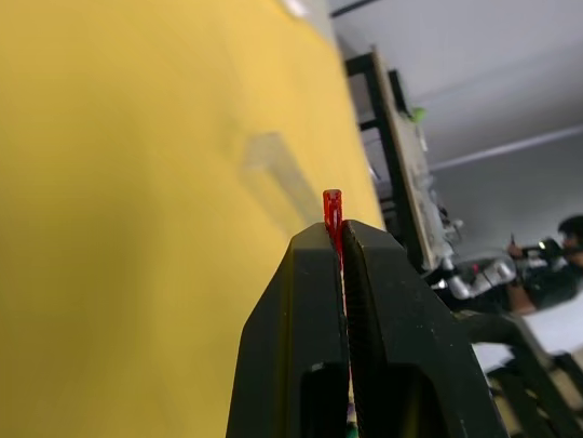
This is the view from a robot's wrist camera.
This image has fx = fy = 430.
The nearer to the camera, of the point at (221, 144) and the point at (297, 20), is the point at (221, 144).
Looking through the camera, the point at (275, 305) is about 69 mm away.
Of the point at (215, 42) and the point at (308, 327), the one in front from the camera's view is the point at (308, 327).
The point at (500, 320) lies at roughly 238 mm from the camera.
